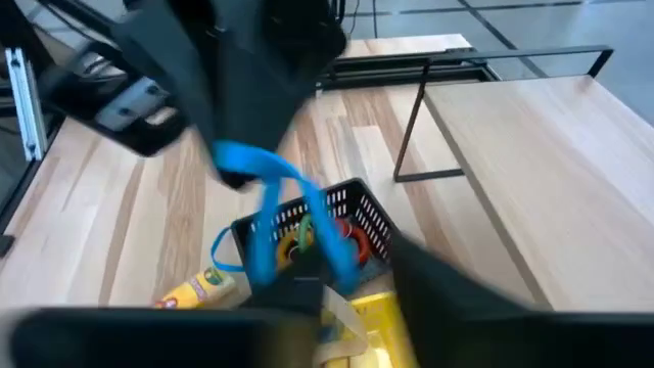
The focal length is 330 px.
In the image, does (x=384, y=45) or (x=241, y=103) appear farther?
(x=384, y=45)

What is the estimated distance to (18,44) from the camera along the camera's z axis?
1.489ft

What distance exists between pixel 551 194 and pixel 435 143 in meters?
0.27

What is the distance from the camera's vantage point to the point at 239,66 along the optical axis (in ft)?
0.33

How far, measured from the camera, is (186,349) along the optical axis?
0.04 m

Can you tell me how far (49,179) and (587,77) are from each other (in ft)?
2.25

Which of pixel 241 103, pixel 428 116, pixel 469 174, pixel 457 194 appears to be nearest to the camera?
pixel 241 103

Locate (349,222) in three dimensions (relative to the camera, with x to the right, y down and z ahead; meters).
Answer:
(0.028, 0.045, 0.405)

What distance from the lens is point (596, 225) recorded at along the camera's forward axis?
0.24 metres

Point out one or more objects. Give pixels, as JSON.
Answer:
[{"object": "black mesh tray", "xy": [311, 230]}, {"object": "blue rubber band", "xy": [271, 209]}]

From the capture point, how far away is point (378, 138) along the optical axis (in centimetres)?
51.8

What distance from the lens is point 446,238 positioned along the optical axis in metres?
0.40

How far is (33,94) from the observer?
1.540 ft

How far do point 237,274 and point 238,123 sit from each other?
0.30 meters

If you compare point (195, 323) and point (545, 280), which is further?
point (545, 280)

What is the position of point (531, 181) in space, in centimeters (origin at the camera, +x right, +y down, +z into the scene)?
(16.5, -0.3, 26.6)

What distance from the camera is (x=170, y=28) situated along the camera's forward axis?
0.12m

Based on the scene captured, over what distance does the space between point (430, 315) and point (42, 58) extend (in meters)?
0.64
